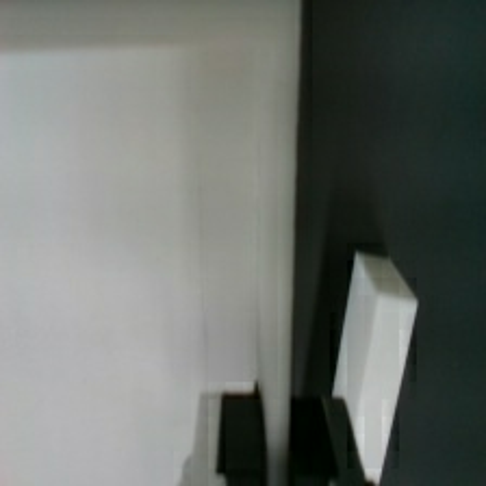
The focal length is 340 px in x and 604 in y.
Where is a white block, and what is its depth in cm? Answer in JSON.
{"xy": [382, 307], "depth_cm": 16.8}
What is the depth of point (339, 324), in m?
0.202
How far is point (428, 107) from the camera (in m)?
0.179
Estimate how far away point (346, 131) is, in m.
0.179
